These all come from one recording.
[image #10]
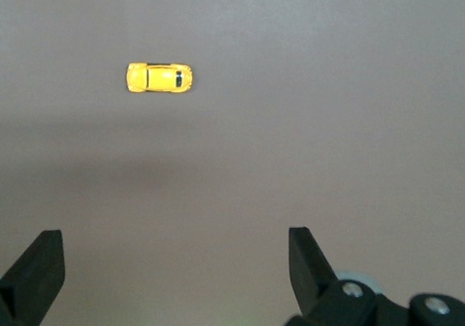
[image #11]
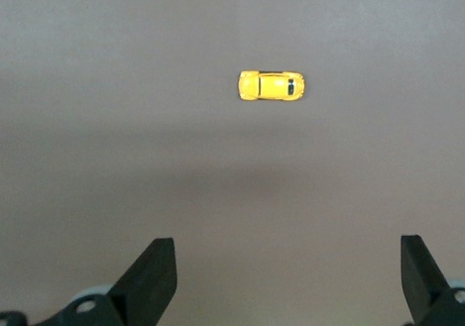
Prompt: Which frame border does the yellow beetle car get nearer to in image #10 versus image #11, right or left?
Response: left

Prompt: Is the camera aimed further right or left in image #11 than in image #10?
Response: left

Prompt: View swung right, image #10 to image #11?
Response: no

